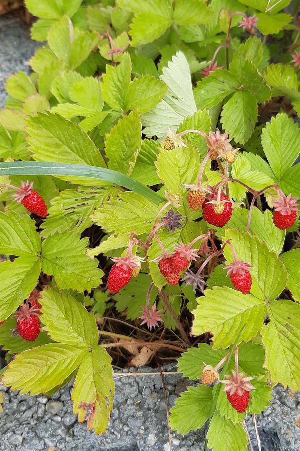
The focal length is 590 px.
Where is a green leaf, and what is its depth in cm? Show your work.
Position in the image: (94, 390)
Endpoints: (94, 431), (97, 345)
Span in pixels = √((97 - 94)² + (431 - 345)²) = 86 px
True span ≈ 3.9 cm
Distance = focal length × true span / span in pixels = 590 × 3.9 / 86 = 26.8 cm
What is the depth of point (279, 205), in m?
0.252
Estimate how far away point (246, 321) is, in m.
0.259
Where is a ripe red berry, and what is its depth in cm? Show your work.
Position in the image: (214, 210)
Endpoints: (203, 216), (231, 207)
Span in pixels = √((231 - 203)² + (216 - 207)²) = 29 px
True span ≈ 1.2 cm
Distance = focal length × true span / span in pixels = 590 × 1.2 / 29 = 24.4 cm
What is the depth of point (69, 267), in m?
0.291
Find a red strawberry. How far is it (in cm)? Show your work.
Position in the image: (29, 199)
Endpoints: (4, 183), (46, 214)
Span in pixels = √((46 - 4)² + (214 - 183)²) = 52 px
True span ≈ 2.6 cm
Distance = focal length × true span / span in pixels = 590 × 2.6 / 52 = 29.5 cm
